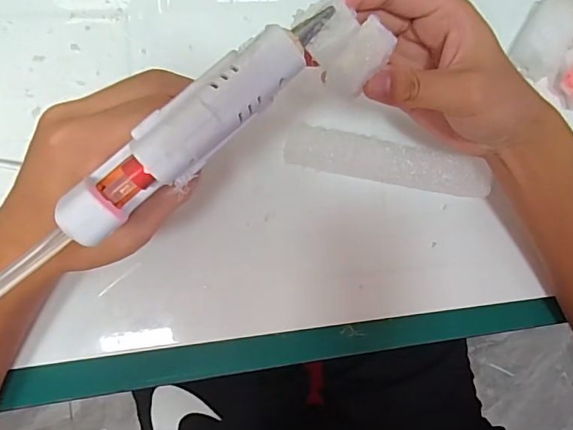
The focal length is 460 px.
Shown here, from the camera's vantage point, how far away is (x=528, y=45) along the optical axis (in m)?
0.33

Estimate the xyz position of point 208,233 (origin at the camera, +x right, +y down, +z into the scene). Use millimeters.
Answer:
(-53, 13, 330)

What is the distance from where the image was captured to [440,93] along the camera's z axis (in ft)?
0.76

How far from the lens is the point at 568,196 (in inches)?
10.98

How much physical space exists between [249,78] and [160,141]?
43 mm

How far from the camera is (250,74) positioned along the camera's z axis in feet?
0.62

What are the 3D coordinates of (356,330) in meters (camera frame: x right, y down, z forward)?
(0.052, 0.084, 0.334)

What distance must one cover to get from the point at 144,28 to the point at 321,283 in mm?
217

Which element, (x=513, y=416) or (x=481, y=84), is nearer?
(x=481, y=84)

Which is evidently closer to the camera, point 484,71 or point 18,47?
point 484,71

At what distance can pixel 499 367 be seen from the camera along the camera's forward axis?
3.523ft

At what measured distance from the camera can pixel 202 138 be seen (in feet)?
0.61

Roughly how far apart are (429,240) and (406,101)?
13.2 cm

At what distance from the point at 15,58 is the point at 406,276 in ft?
1.00

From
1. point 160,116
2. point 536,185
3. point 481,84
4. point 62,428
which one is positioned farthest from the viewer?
point 62,428

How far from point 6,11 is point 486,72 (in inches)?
12.07

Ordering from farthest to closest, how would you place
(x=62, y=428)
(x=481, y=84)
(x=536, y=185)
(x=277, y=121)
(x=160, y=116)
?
1. (x=62, y=428)
2. (x=277, y=121)
3. (x=536, y=185)
4. (x=481, y=84)
5. (x=160, y=116)

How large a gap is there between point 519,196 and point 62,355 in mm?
315

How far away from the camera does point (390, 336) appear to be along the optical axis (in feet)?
1.13

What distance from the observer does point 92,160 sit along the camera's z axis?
0.21 meters

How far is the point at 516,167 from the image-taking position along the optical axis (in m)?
0.28

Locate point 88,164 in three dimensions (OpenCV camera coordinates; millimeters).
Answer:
(-85, -22, 209)

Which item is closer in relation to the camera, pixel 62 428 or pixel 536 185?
pixel 536 185
